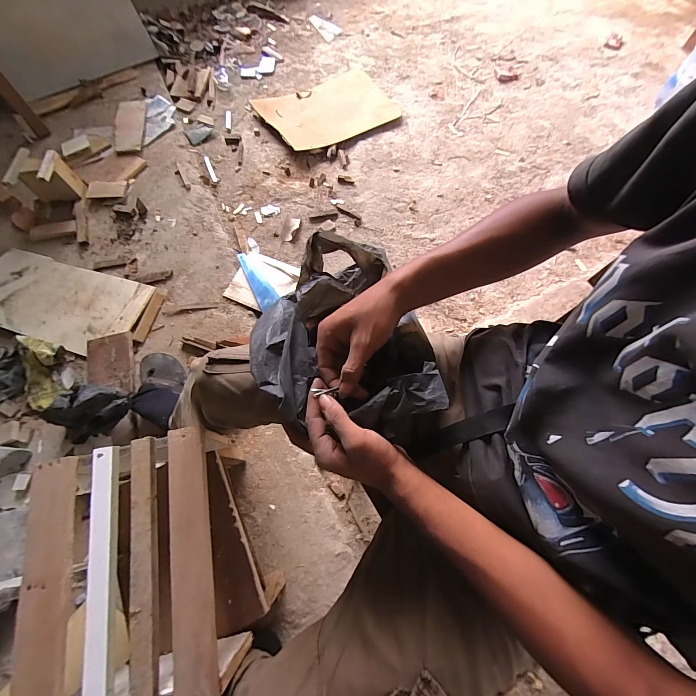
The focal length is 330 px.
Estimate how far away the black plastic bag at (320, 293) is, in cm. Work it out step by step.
Opposite edges: (364, 244), (365, 428)
True size ≈ 22.8 cm
Size in pixels = √((365 − 364)² + (428 − 244)²) = 184 px
Distance from the camera = focal length × true size ÷ size in pixels = 330 × 22.8 ÷ 184 = 40.9 cm
